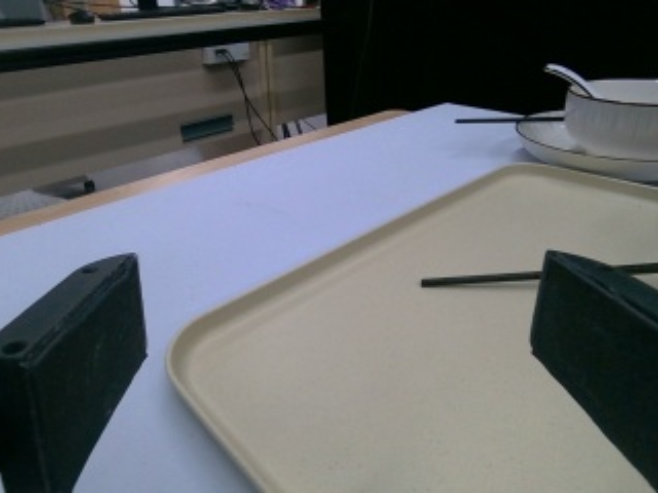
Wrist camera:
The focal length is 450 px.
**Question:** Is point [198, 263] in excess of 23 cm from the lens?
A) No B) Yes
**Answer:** B

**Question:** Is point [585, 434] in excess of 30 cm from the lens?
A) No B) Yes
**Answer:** A

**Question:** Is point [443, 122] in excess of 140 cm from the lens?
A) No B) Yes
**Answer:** A

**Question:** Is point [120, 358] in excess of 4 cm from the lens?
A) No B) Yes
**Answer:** B

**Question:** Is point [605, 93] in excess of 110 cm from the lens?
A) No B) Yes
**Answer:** A

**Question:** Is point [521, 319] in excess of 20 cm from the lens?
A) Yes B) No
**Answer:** A

